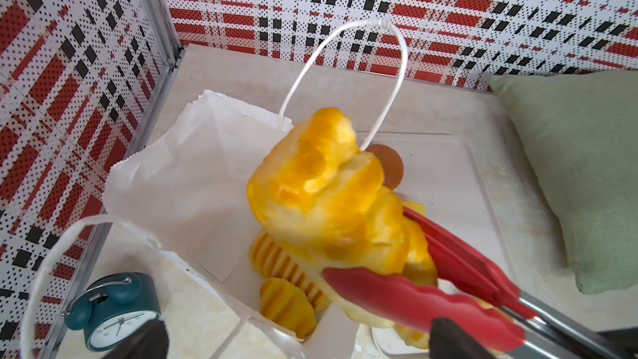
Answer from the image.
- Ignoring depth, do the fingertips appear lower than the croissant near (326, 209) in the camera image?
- Yes.
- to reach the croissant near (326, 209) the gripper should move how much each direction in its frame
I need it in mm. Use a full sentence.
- In the end effector's own frame, reaching the croissant near (326, 209) takes a move of 13 millimetres right, 24 millimetres up and 35 millimetres forward.
